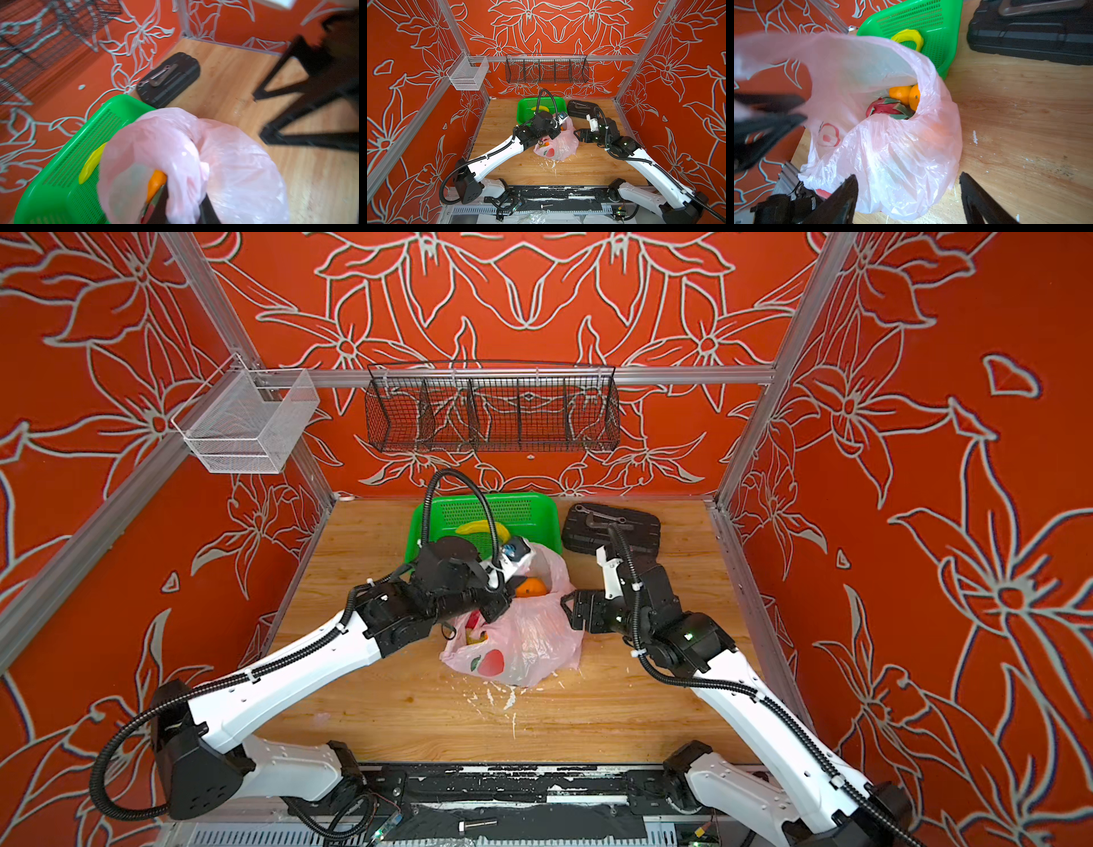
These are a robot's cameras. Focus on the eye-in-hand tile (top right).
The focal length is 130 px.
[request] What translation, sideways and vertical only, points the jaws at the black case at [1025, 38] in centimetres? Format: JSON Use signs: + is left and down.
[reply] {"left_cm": -22.9, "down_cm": -9.1}
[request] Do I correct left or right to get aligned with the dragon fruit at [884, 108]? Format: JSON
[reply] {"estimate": "left"}
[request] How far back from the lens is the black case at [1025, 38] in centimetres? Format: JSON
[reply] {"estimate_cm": 24.4}
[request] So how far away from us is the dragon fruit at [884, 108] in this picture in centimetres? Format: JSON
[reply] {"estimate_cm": 32.5}
